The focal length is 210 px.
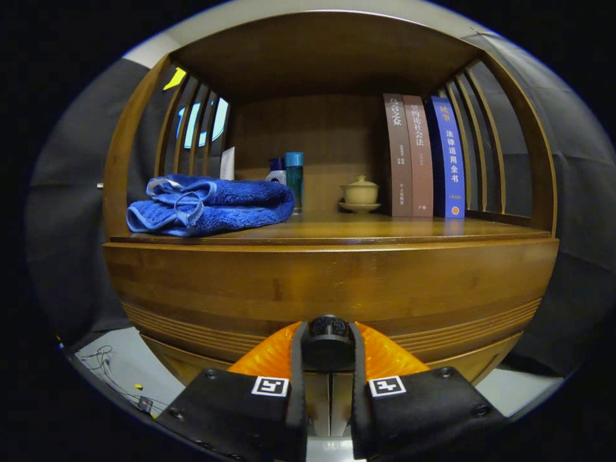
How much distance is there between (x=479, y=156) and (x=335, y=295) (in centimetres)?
34.5

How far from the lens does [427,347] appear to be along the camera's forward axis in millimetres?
130

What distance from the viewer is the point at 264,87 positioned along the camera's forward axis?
38.4cm

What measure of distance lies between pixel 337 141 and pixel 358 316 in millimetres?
438

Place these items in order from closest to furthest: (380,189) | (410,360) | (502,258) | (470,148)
(410,360) → (502,258) → (470,148) → (380,189)

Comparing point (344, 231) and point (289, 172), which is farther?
point (289, 172)

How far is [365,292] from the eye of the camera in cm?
13.2

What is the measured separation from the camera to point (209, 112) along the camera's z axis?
1.200ft

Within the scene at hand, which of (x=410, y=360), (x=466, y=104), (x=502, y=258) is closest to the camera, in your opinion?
(x=410, y=360)

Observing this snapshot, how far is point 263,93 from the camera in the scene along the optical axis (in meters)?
0.414

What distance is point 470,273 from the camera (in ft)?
0.398

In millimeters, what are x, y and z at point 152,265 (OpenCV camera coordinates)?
(-143, 33, 150)

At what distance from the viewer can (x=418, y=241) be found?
134 millimetres

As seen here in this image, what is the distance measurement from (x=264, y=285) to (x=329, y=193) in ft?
1.193

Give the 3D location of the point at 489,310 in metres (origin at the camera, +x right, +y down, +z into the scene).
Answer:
(0.161, 0.082, 0.122)

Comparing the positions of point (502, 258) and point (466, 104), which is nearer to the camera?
point (502, 258)

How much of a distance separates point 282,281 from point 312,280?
0.021m

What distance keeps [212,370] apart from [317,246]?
4.24 inches

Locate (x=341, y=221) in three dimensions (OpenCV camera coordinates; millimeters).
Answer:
(39, -13, 246)

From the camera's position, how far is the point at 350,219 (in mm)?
270

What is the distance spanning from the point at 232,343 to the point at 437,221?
0.914 ft

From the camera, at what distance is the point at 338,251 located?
0.131m

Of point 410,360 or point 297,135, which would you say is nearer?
point 410,360
